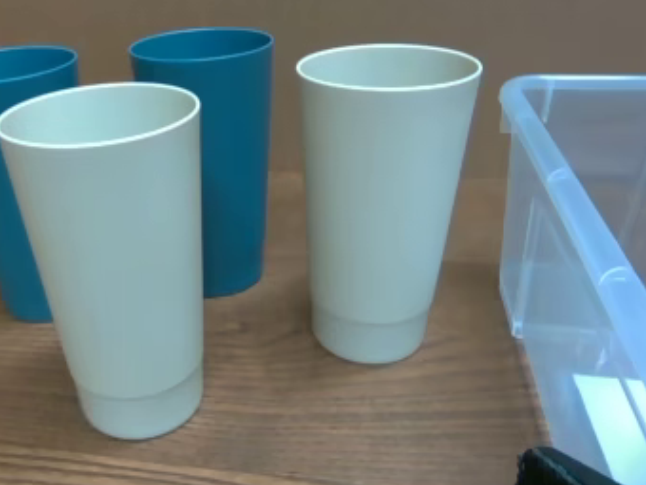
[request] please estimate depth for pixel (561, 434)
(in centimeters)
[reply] 30.8 cm.
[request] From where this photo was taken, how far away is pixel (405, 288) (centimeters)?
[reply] 35.0 cm.
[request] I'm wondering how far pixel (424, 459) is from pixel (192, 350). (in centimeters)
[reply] 12.6 cm.
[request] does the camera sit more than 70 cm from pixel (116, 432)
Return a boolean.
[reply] False
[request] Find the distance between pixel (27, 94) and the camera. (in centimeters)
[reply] 31.4 cm.
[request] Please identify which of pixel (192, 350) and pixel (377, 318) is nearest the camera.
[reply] Pixel (192, 350).
